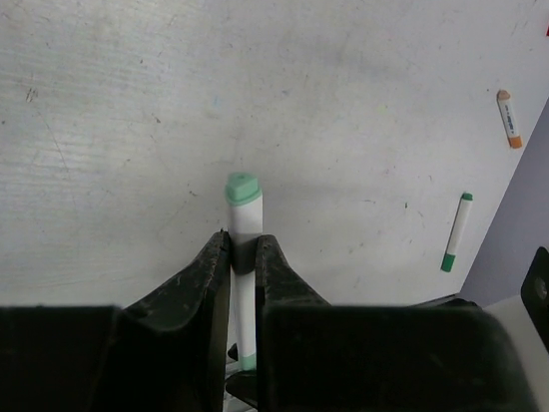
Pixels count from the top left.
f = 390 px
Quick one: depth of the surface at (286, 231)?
33.9 cm
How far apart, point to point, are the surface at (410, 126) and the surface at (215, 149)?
22.1 cm
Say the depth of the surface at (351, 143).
34.5 cm
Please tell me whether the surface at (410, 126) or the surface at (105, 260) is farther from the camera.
the surface at (410, 126)
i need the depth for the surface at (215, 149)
26.1 cm
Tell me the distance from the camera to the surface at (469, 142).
47.9 cm
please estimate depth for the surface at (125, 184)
23.1 cm
